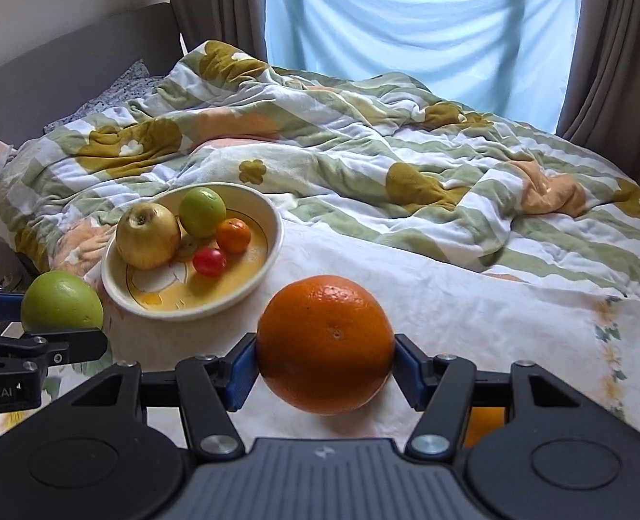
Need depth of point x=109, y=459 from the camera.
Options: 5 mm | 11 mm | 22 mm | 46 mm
46 mm

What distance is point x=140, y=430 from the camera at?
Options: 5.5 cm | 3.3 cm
5.5 cm

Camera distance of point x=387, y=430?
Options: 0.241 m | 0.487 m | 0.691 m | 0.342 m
0.241 m

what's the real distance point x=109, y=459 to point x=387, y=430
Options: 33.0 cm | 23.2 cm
23.2 cm

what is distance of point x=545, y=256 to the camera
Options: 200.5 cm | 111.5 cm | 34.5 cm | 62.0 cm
62.0 cm

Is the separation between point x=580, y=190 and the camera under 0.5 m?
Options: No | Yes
No

